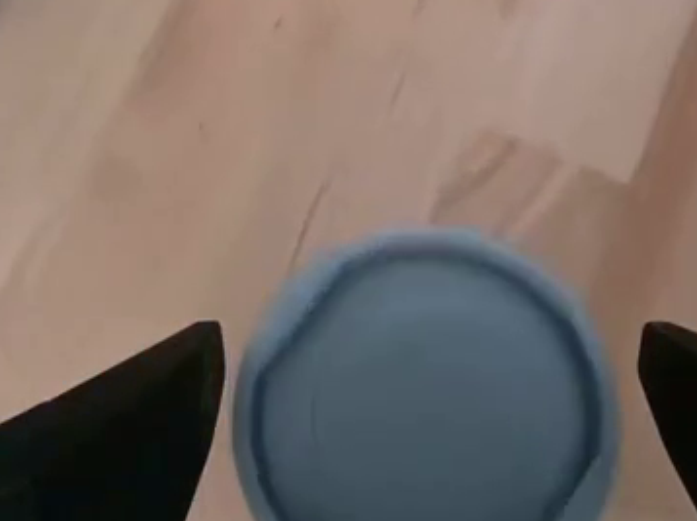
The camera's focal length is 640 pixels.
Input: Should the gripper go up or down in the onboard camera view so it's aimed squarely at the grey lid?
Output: down
